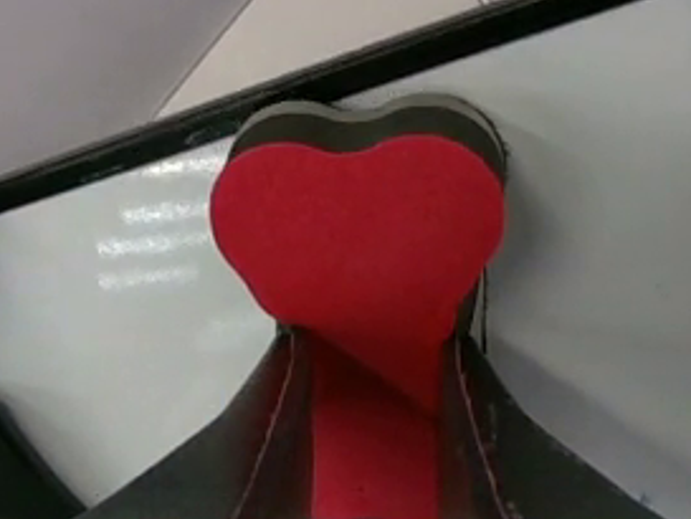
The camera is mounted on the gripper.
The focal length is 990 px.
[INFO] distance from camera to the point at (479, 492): 8.9 centimetres.
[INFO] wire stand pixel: Wire stand not found.
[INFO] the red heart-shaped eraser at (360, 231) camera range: 13.1 centimetres.
